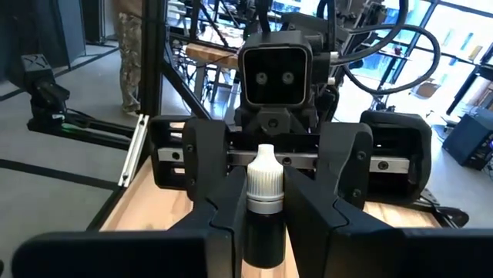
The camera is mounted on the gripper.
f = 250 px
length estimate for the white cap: 0.03 metres
